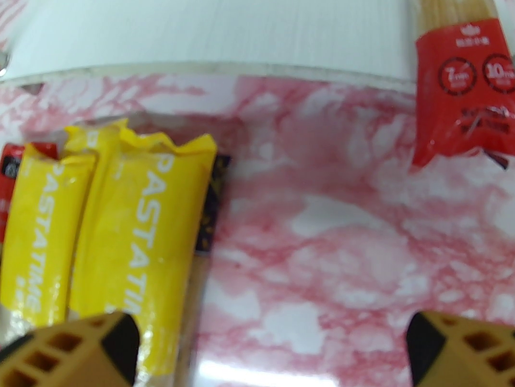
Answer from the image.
Q1. Which edge should a side-to-side scan start from, left or right, if the yellow spaghetti pack at (x=50, y=192) is meant to come ahead of the red pack at (x=472, y=108)?
A1. left

Q2. Does the yellow spaghetti pack at (x=50, y=192) miss out on being the more distant of it and the red pack at (x=472, y=108) from the lens?
A2. no

Q3. Were the two exactly the same model, which would appear tinier in this gripper's view, the yellow spaghetti pack at (x=50, y=192) or the red pack at (x=472, y=108)?
A3. the yellow spaghetti pack

Q4. Seen by the camera, which item is not farther left, the red pack at (x=472, y=108) or the yellow spaghetti pack at (x=50, y=192)?
A4. the red pack

